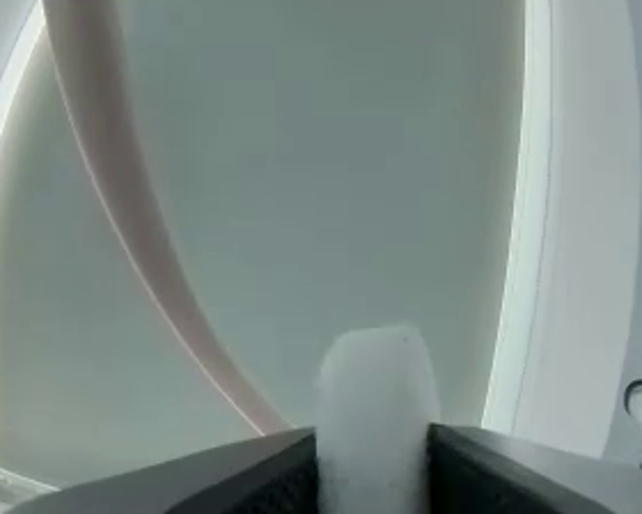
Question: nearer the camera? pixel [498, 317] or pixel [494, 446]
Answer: pixel [494, 446]

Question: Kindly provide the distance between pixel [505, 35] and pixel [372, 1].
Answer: about 245 millimeters

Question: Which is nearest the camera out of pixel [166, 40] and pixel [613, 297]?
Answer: pixel [613, 297]

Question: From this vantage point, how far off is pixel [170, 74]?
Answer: about 448 millimeters

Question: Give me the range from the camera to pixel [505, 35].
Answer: about 497 millimeters

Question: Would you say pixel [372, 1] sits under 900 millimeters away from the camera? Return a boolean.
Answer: true

